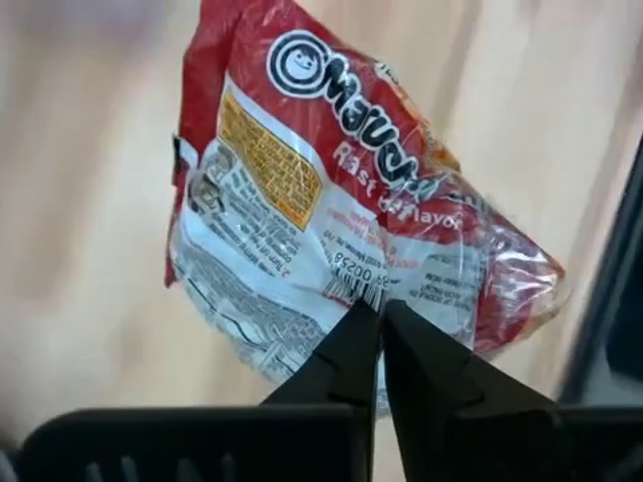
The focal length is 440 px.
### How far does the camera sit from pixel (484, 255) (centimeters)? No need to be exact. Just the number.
11

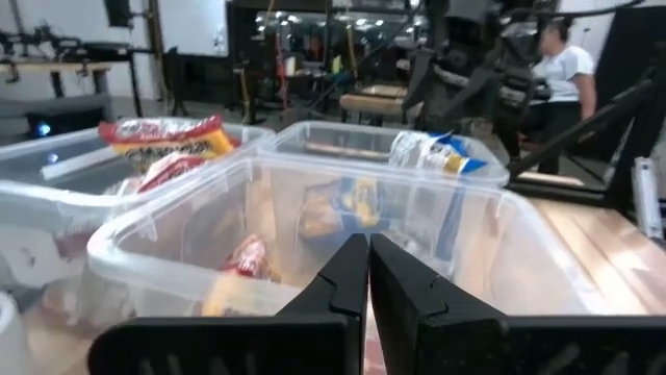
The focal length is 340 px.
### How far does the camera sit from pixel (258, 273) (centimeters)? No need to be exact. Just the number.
23

